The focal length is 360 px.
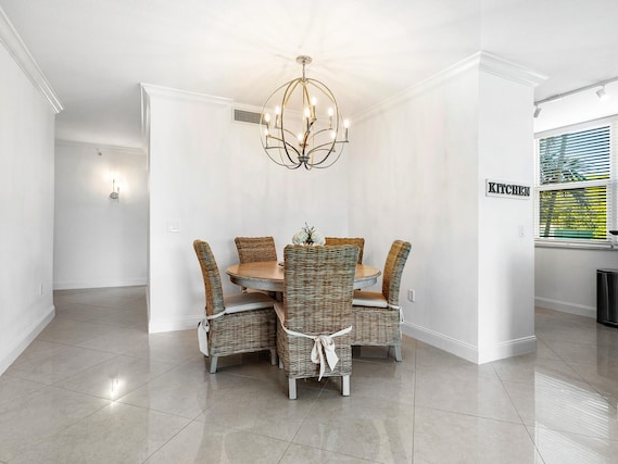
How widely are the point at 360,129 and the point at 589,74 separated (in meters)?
2.33

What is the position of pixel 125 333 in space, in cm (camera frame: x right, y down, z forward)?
(-190, 104, 373)

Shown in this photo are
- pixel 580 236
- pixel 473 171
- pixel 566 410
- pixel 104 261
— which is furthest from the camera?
pixel 104 261

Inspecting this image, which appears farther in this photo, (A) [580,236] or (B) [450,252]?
(A) [580,236]

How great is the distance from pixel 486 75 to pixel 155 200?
3.32 m

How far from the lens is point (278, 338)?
261cm

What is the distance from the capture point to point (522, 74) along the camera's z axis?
3.18 meters

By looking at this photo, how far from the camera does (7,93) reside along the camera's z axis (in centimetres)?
283

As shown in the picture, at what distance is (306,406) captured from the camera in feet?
7.29

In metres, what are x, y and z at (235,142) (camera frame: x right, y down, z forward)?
(-0.86, -1.04, 4.20)

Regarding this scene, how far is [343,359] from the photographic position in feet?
7.76

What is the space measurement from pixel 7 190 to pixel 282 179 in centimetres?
265

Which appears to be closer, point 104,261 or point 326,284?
point 326,284

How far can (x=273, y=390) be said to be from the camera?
2446 millimetres

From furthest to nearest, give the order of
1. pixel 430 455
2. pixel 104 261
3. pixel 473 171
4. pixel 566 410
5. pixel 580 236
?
pixel 104 261 > pixel 580 236 > pixel 473 171 > pixel 566 410 > pixel 430 455

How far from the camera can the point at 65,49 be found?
2.94 m

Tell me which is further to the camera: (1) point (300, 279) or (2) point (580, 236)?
(2) point (580, 236)

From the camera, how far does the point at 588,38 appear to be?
267cm

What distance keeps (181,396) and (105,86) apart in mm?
3168

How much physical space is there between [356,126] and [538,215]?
9.71 feet

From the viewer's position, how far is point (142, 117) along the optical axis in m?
4.59

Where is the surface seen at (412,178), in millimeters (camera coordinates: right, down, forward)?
(1065, -549, 3716)

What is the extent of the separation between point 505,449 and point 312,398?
1105mm
